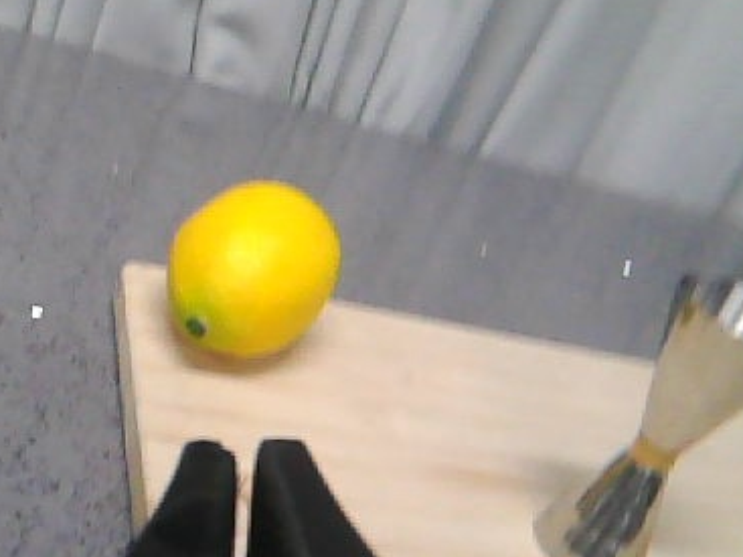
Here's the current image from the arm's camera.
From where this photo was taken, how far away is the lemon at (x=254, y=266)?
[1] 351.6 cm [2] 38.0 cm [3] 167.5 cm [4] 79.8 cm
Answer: [2]
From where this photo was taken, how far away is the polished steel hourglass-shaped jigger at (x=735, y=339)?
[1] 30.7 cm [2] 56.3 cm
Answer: [1]
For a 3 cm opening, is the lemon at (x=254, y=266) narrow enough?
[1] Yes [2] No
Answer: [2]
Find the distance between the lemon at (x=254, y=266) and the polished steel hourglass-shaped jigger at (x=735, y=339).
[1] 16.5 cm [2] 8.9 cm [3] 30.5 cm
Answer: [1]
